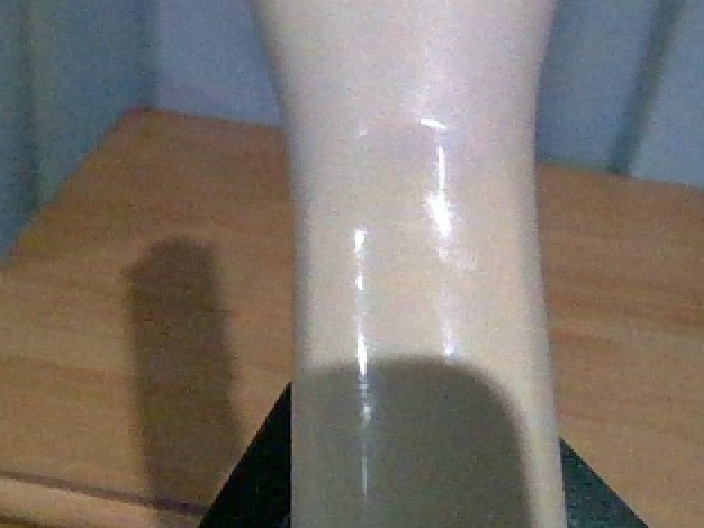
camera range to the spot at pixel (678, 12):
610 mm
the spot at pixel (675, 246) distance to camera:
637 mm
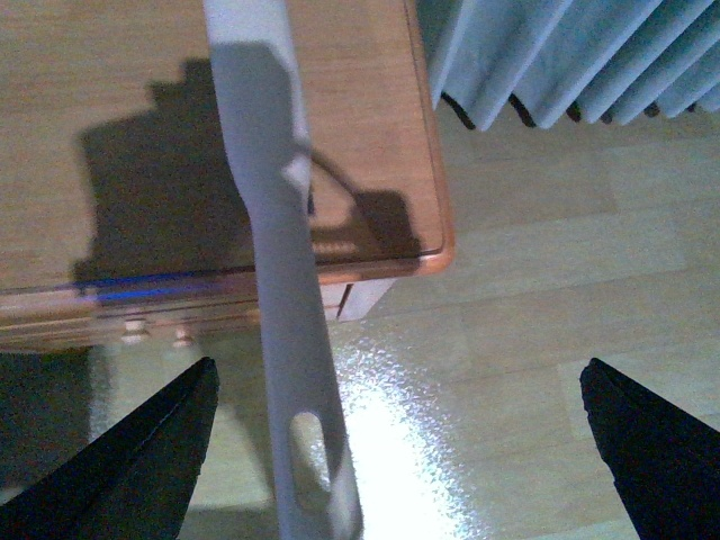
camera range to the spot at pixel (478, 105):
780 mm
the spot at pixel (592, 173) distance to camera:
867 mm
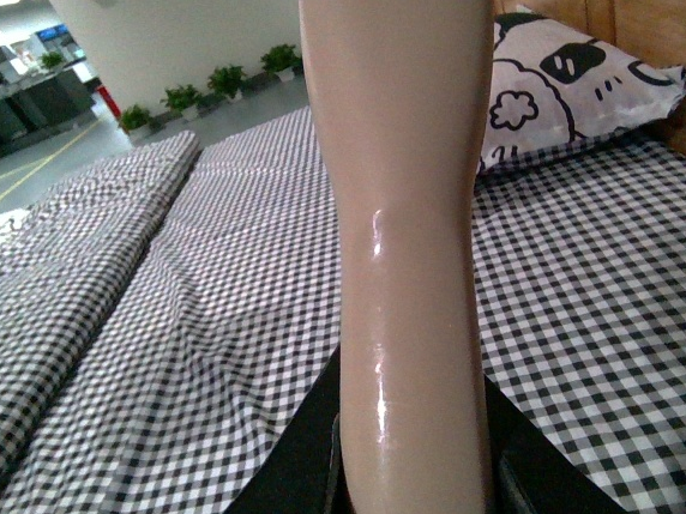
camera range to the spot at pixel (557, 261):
586 mm
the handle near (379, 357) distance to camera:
73 mm
